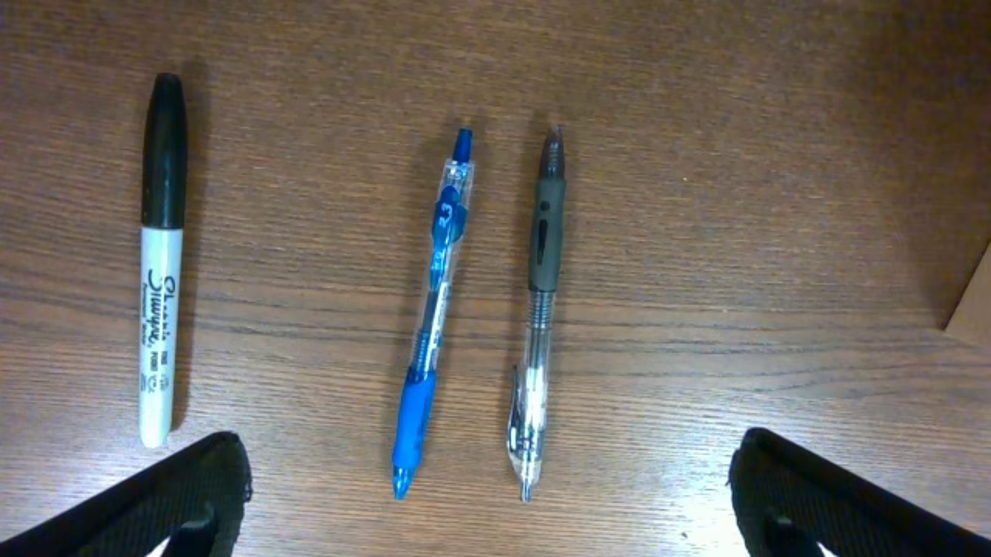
The up/down move of the end effector in its own frame that lines it up with the black-capped white marker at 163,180 is 29 mm up.
You point straight at the blue pen at 459,167 after moving 12 mm to the left and 31 mm up.
Along the gripper's pointing direction, the grey pen at 528,409 lies ahead of the fingertips by 80 mm.
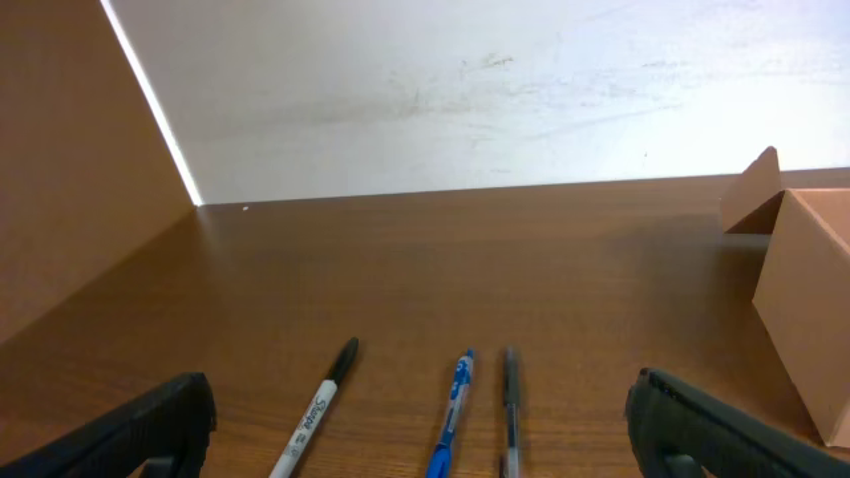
The up/down move of the end effector in its own frame that lines it up with the blue pen at 441,452 is 158 mm down.
Along the gripper's pointing direction, the grey pen at 511,360 lies ahead of the fingertips by 176 mm.
